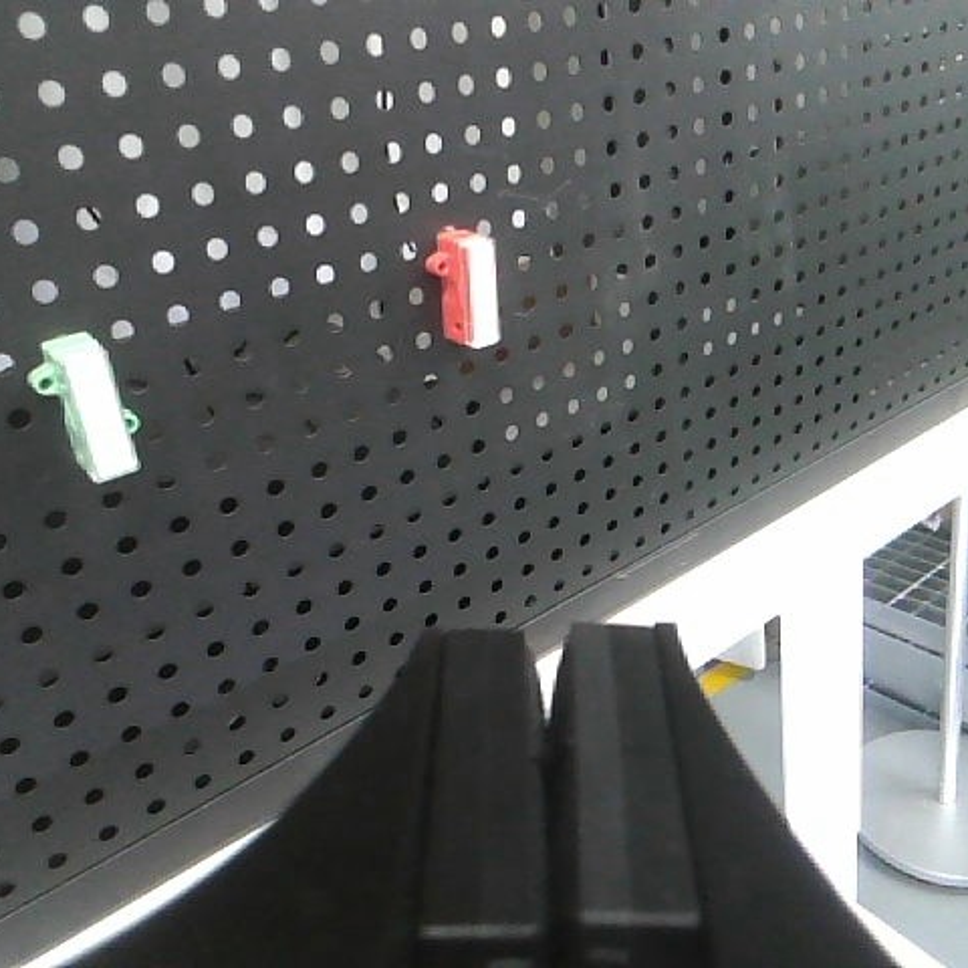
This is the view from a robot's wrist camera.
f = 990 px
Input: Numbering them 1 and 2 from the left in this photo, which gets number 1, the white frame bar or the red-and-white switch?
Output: the red-and-white switch
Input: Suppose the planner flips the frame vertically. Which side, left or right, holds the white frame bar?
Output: right
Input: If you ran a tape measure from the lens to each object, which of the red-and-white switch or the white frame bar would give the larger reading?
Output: the white frame bar
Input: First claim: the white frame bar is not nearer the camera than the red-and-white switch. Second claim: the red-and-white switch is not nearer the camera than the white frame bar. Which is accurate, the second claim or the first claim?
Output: the first claim
